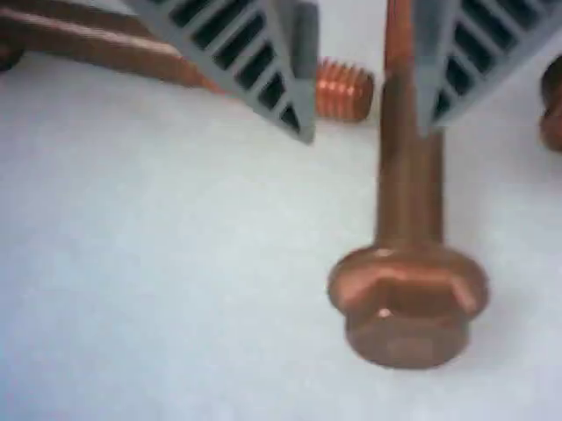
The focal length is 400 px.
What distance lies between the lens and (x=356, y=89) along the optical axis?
12.5 centimetres

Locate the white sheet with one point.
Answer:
(158,262)

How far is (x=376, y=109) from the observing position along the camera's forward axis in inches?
5.91

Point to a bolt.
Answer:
(405, 289)
